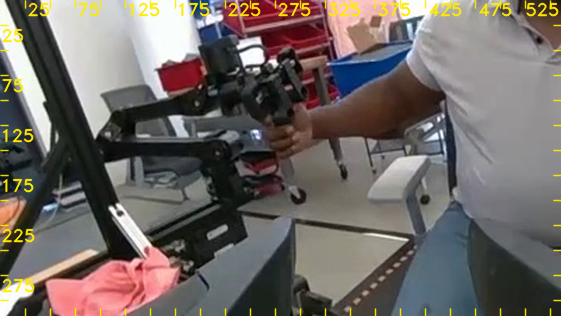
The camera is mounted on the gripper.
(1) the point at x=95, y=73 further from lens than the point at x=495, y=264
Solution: yes
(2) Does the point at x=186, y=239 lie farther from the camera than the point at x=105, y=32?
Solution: no
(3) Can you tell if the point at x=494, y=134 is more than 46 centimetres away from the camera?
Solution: yes
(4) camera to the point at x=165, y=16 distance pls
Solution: 429.0 centimetres
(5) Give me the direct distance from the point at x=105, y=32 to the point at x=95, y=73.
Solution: 36.8 centimetres
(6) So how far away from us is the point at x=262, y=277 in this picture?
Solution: 7.6 centimetres
